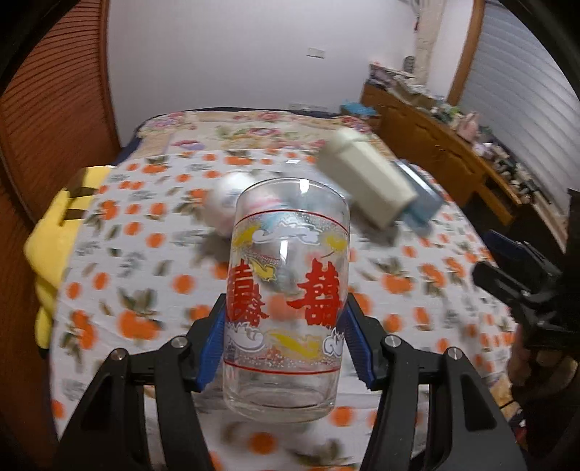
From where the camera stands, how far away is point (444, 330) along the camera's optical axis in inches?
8.05

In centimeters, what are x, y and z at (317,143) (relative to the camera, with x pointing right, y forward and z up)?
(14.8, 103.5, 49.0)

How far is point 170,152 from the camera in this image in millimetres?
744

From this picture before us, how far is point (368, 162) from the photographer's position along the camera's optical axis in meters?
0.259

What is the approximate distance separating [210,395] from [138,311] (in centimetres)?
10.0

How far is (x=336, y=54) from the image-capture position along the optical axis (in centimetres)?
152.2

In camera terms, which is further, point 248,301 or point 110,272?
point 110,272

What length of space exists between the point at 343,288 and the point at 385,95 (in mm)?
2189

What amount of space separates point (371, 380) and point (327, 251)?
55 millimetres

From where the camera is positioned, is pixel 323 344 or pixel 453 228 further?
pixel 453 228

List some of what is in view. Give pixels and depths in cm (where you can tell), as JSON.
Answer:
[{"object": "orange-print cloth", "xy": [152, 254], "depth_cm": 20.6}, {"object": "printed glass cup", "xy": [285, 301]}]

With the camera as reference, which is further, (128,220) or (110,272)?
(128,220)

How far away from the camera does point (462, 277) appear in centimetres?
26.4

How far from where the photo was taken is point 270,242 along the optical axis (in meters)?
0.090

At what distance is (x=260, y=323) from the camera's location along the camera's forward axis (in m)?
0.079

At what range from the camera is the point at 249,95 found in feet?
5.657

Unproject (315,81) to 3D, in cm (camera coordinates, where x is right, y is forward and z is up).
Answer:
(26.2, 173.8, 153.7)

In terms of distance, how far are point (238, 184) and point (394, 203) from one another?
0.586 feet
